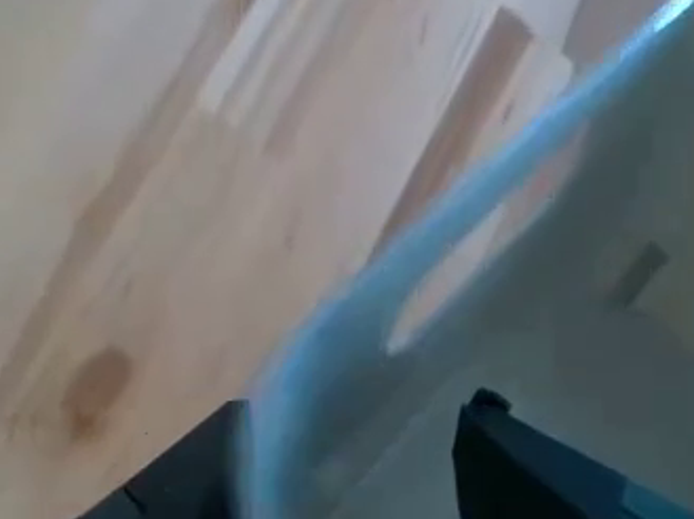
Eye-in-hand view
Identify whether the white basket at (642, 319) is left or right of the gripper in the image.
It's right for the white basket at (642, 319).
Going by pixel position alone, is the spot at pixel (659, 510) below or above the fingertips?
In the photo, the spot at pixel (659, 510) is below the fingertips.
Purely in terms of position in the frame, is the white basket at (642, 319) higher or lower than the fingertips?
In the frame, the white basket at (642, 319) appears higher than the fingertips.
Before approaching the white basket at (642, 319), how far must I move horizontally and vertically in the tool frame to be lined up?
It's 13.2 cm to the right and 4.6 cm down.
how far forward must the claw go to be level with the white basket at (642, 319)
16.6 cm.
